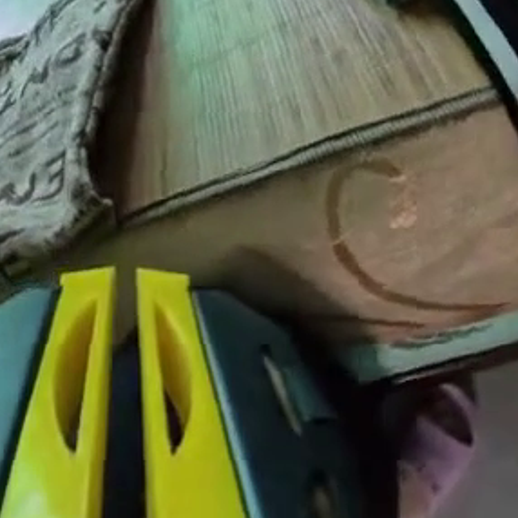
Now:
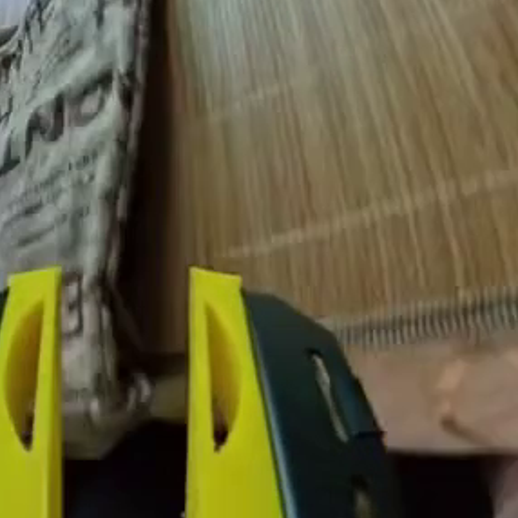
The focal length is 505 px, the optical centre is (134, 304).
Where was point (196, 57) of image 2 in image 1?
[164, 48]
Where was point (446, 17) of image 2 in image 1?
[323, 14]
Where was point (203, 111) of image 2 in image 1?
[166, 74]
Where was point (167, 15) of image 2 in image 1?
[145, 29]
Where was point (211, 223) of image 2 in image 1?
[166, 129]
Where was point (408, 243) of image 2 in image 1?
[297, 112]
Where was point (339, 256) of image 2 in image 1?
[254, 126]
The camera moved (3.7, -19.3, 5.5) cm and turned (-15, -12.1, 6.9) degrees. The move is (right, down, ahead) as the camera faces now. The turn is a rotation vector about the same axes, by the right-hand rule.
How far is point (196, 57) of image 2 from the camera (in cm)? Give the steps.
Match in image 1: (164, 48)
Lens distortion: too large to triangulate
Depth ≈ 28.8 cm
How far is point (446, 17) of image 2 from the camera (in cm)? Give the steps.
Match in image 1: (323, 14)
Lens distortion: too large to triangulate
Depth ≈ 17.7 cm
